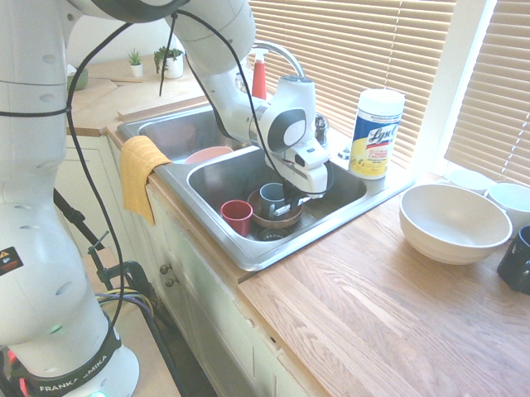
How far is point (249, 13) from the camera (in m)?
0.436
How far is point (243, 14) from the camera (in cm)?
42.4
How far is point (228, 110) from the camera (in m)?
0.653
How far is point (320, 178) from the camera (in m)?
0.722
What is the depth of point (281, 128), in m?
0.607
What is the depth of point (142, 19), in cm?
29.6
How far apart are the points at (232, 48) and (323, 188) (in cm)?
39.1
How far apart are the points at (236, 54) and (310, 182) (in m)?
0.357
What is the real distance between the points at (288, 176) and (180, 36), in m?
0.439
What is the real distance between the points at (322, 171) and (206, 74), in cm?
33.1
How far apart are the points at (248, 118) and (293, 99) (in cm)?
9.6
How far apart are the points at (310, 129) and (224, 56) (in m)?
0.309
